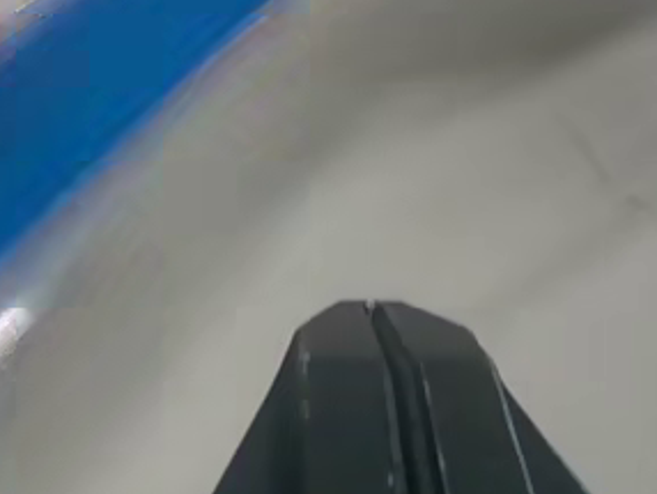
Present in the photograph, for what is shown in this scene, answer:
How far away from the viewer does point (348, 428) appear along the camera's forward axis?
67 mm

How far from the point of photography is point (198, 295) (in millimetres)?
175

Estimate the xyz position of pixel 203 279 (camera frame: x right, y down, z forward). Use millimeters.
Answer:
(-24, 6, 177)

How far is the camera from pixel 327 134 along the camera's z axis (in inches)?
8.12

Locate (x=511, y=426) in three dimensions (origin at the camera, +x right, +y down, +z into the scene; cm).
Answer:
(1.4, 1.4, 7.1)

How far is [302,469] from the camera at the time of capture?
63 mm

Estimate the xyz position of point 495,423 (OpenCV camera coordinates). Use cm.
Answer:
(1.3, 1.4, 7.1)

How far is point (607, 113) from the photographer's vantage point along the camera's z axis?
23.9cm

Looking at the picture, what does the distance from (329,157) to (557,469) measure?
141 millimetres

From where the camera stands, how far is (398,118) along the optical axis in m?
0.216

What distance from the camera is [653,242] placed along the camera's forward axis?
22.3 centimetres

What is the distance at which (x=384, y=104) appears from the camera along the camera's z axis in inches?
8.50

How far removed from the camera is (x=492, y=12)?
24.1 cm
